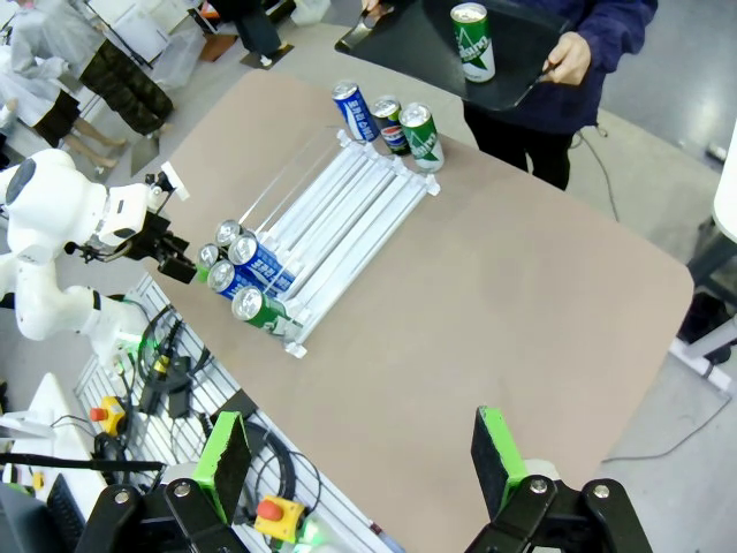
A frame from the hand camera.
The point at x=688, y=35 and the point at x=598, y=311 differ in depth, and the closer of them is the point at x=598, y=311.
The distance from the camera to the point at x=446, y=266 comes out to 663 millimeters.
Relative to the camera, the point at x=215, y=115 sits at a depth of 1029 millimeters.
